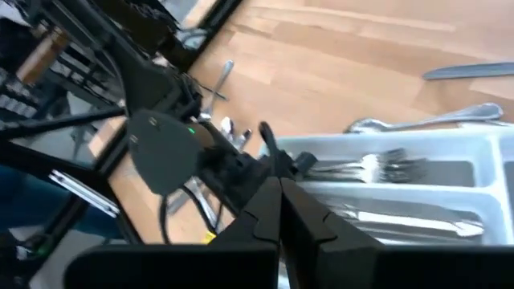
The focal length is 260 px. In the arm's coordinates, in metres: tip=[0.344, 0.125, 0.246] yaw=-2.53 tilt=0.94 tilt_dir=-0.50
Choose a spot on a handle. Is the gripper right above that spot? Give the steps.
Handle: at (486, 111)
Going straight down, the gripper lands at: (378, 240)
Gap right in the picture ~ 0.143 m
Gap up in the picture ~ 0.136 m
Picture right, in the arm's axes = (cos(yaw), sin(yaw)) = (cos(-2.53), sin(-2.53)) = (-0.819, -0.574)
Picture up, in the arm's axes = (-sin(yaw), cos(yaw)) = (0.574, -0.819)
Move = gap right * picture right + gap up * picture up = 0.143 * (-0.819, -0.574) + 0.136 * (0.574, -0.819) = (-0.039, -0.193) m
Target = tip + move = (0.344, 0.125) + (-0.039, -0.193) = (0.305, -0.068) m
Distance to move = sqrt((-0.039)**2 + (-0.193)**2) = 0.197 m
Lined up (within 0.02 m)? 0.197 >= 0.02, so no
